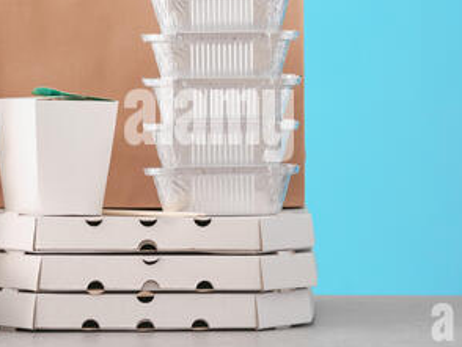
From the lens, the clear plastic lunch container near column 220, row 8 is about 160 cm away.
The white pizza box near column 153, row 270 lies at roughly 155 cm from the camera.
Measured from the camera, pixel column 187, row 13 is 160 cm away.
